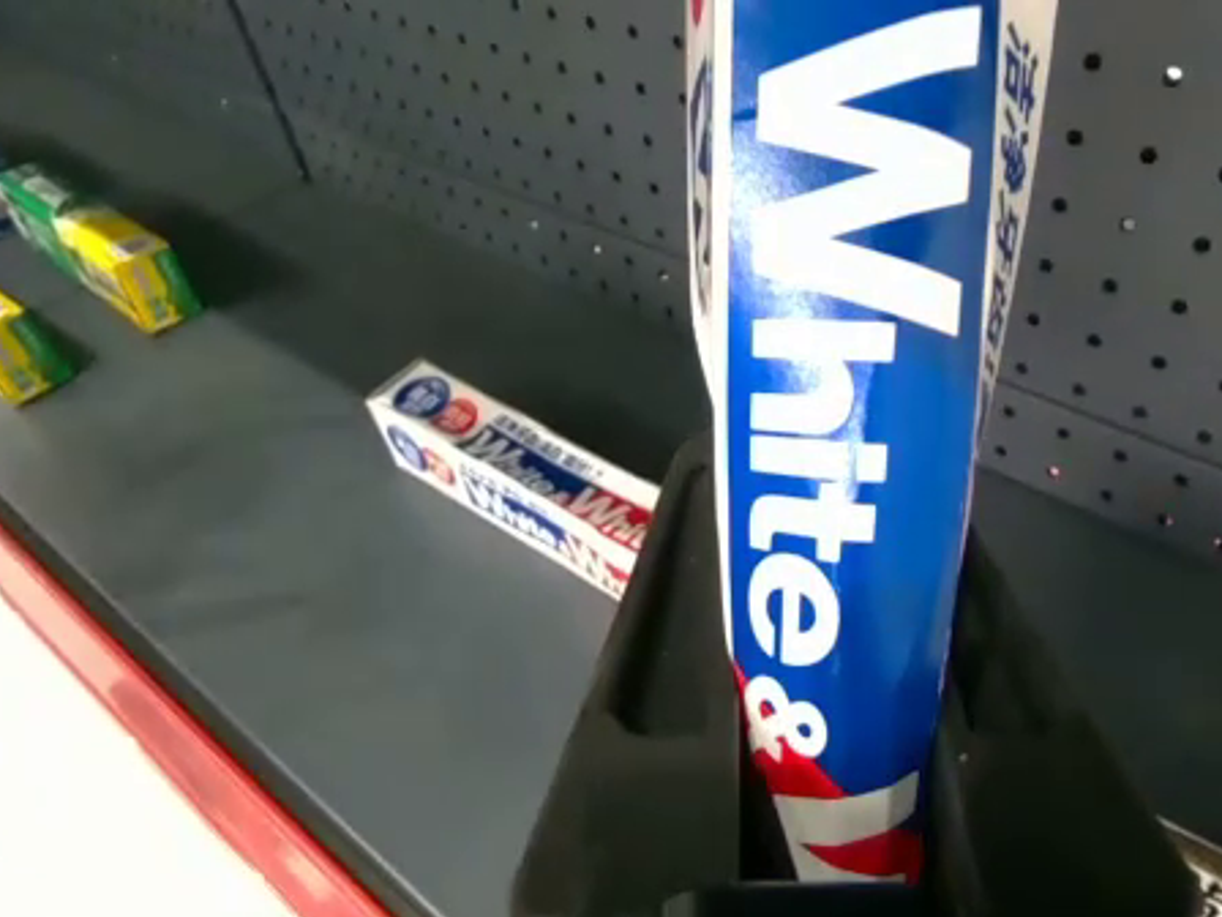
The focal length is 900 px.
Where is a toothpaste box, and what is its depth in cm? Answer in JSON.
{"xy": [565, 500], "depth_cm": 34.7}
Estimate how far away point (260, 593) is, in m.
0.376
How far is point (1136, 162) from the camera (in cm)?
27.6
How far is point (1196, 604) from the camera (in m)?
0.343
